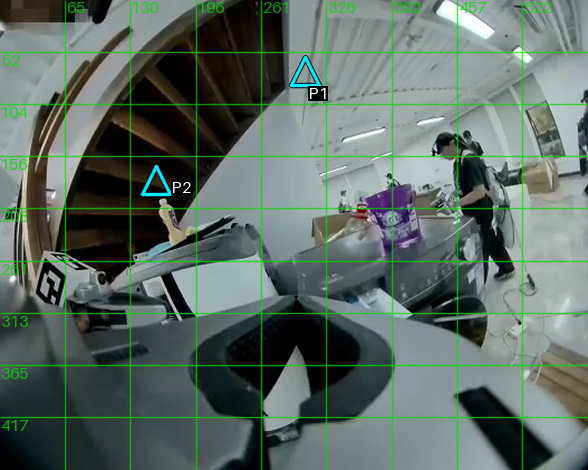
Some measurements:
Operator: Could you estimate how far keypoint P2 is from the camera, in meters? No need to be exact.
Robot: ~1.1 metres
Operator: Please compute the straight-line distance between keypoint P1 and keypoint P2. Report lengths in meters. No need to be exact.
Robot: ~1.7 metres
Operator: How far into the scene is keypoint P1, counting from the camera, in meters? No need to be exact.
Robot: ~1.2 metres
